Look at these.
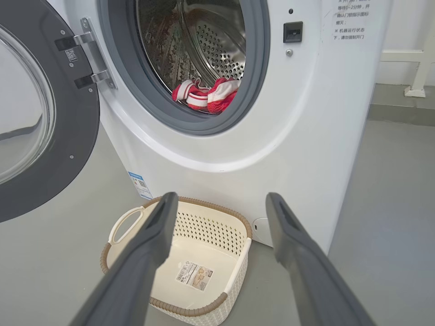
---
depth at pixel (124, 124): 51cm
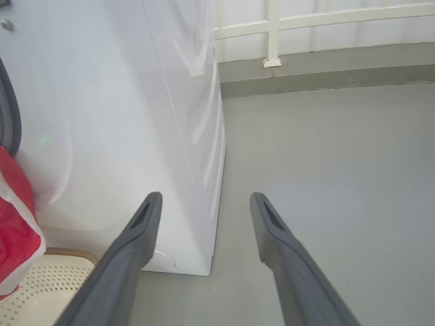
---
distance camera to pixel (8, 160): 24cm
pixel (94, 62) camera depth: 14cm
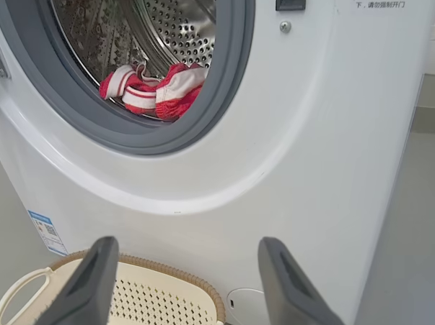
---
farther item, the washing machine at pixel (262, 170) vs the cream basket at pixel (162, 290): the cream basket
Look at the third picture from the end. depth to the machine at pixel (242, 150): 40cm
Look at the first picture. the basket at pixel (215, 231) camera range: 53cm
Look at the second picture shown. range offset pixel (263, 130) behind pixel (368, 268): 34cm
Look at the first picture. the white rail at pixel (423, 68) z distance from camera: 78cm
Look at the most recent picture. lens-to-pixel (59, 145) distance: 49cm
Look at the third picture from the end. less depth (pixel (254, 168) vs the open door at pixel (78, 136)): pixel (254, 168)
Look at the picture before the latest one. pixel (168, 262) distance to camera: 36cm
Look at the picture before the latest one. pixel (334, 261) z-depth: 41cm
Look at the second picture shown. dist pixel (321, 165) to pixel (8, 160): 63cm
